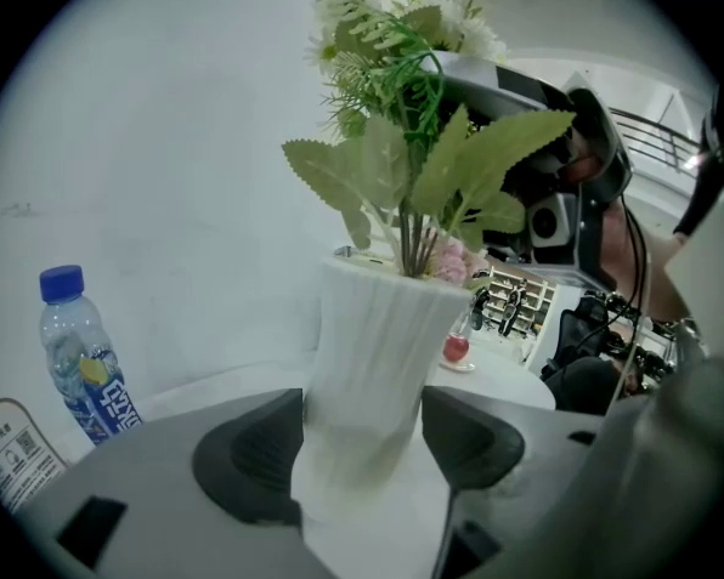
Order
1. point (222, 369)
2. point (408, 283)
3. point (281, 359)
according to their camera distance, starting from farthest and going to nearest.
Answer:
point (281, 359) > point (222, 369) > point (408, 283)

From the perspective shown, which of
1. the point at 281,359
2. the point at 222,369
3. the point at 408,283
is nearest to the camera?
the point at 408,283

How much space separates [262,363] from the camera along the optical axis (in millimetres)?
321

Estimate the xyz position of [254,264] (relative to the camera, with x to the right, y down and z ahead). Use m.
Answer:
(-0.176, -0.043, 0.273)

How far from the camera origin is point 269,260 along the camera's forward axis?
28.9cm

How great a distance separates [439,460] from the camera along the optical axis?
0.203ft

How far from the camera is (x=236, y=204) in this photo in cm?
22.7

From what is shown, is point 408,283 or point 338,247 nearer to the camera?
point 408,283

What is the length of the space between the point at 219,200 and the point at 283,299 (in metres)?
0.197

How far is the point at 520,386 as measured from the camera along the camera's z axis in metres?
0.400

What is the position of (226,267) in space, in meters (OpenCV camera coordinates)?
(-0.207, -0.035, 0.243)

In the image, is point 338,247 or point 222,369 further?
point 338,247

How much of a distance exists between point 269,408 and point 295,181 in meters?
0.329

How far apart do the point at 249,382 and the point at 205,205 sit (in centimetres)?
28.8

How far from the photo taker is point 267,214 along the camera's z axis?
0.266 metres

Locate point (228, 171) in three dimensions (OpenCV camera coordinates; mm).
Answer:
(-190, -171, 204)

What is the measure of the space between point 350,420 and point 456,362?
19.95 inches

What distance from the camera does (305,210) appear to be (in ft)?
1.013

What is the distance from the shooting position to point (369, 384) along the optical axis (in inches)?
2.80

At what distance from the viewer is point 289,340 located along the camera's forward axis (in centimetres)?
35.9

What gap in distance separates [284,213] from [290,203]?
20mm

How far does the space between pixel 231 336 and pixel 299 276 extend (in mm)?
165
